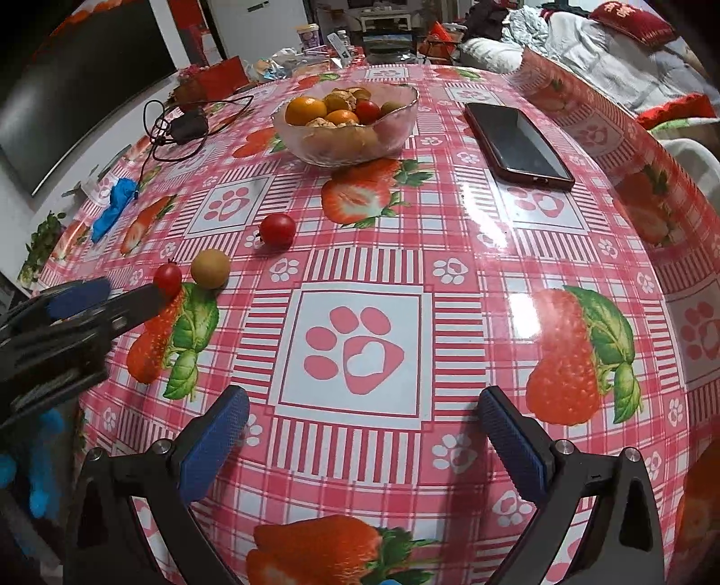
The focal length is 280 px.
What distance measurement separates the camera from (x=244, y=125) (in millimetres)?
304

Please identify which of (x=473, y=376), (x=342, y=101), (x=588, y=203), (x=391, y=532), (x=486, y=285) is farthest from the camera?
(x=342, y=101)

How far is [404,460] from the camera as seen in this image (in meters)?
0.102

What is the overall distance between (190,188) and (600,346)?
14.59 inches

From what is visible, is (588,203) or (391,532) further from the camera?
(588,203)

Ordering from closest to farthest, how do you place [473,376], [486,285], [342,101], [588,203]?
[473,376] < [486,285] < [588,203] < [342,101]

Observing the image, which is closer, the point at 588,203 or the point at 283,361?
the point at 283,361

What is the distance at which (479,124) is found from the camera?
0.685ft

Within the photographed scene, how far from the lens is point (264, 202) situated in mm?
196

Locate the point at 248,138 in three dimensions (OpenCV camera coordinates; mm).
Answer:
(-140, -206, 272)

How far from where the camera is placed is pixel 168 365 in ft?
0.454

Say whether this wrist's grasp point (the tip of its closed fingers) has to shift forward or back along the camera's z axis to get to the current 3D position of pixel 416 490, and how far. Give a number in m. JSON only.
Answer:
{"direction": "back", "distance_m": 0.034}

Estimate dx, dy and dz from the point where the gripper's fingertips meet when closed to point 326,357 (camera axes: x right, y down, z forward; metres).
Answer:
(-0.019, -0.013, 0.000)

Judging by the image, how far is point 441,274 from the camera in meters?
0.143

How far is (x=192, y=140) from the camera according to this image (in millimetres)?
338

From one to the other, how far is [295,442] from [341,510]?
0.122ft

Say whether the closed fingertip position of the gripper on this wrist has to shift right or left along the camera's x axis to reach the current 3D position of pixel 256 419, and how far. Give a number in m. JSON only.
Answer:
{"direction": "left", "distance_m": 0.052}

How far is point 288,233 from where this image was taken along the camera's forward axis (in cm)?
15.9

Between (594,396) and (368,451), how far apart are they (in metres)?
0.115

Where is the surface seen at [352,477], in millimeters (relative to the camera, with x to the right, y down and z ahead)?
(-4, 71, 101)

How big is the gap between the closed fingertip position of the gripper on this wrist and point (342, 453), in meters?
0.035

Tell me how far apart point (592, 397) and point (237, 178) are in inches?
12.41

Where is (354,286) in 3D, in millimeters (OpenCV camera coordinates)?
(-4, -11, 146)

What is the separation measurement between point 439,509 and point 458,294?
103 mm

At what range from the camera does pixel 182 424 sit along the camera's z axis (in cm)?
12.0

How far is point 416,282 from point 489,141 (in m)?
0.163
